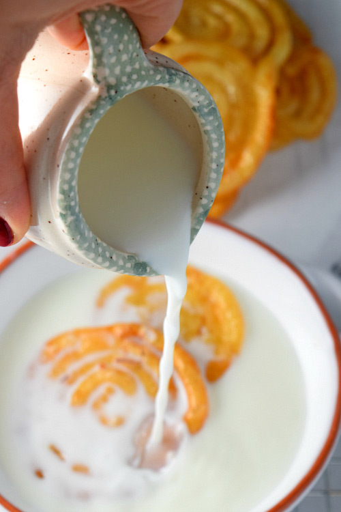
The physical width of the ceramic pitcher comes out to seven centimetres.
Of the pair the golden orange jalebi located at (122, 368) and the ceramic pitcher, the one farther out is the golden orange jalebi.
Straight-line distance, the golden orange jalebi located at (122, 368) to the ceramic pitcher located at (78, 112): twenty-one centimetres.
